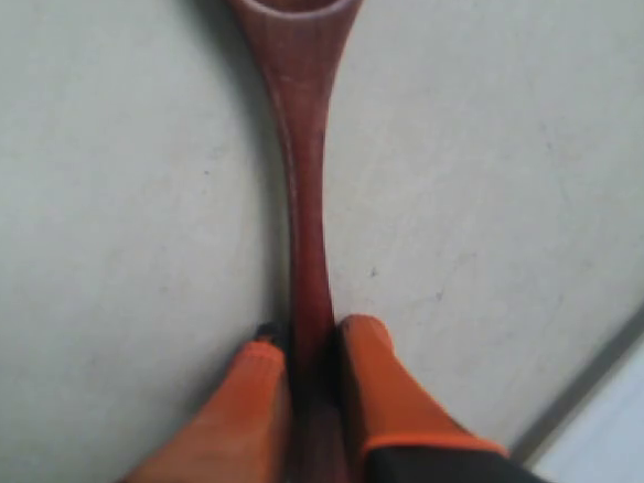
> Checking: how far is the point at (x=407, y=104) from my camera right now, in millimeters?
about 123 mm
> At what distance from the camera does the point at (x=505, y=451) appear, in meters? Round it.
about 0.15 m
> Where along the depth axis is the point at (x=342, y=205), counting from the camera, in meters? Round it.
about 0.13 m
